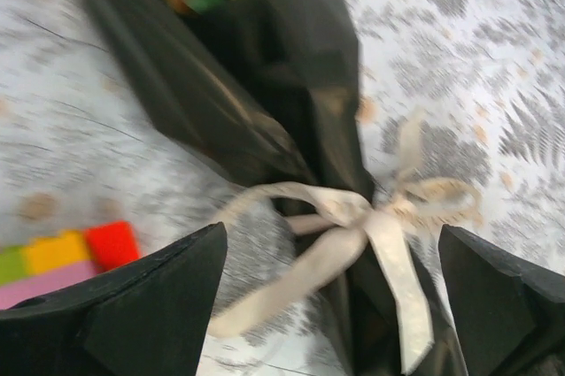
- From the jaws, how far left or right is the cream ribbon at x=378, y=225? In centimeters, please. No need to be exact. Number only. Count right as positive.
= 3
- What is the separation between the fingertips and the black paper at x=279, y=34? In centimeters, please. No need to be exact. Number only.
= 15
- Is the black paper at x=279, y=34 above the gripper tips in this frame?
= yes
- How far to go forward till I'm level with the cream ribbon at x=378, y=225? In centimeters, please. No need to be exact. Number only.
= 6
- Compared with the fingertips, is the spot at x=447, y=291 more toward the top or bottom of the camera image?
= bottom
